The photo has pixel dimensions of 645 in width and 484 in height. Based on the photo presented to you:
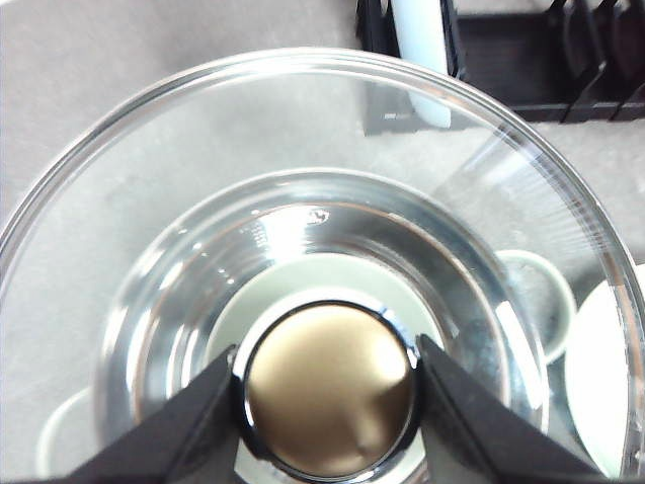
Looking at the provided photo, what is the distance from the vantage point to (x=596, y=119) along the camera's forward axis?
0.450 meters

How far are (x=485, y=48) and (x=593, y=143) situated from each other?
143 millimetres

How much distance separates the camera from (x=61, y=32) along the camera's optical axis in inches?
18.28

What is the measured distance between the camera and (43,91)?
44.7 cm

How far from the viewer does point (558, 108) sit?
0.428 meters

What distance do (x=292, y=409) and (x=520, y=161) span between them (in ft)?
0.466

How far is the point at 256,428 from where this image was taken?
98 mm

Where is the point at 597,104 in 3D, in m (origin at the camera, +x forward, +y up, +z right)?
(0.431, 0.130, 0.262)

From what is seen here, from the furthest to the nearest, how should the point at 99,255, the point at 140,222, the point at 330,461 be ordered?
the point at 99,255
the point at 140,222
the point at 330,461

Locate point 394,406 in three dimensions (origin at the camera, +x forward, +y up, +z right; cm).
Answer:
(9.8, -3.5, 1.5)

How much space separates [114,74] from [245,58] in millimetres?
349

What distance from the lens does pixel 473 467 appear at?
0.074 m

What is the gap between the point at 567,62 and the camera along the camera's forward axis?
439 mm

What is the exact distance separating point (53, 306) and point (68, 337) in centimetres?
2.9

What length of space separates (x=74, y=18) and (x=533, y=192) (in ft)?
1.572

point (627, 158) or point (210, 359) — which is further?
point (627, 158)

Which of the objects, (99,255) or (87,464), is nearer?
(87,464)

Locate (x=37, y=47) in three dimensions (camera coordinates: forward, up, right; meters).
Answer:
(0.460, 0.192, -0.279)

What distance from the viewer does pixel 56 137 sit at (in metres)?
0.434

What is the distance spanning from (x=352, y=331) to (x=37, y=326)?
374 millimetres

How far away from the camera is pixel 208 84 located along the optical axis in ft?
0.543

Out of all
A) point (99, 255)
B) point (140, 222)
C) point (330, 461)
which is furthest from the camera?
point (99, 255)

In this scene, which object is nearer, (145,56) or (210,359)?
(210,359)
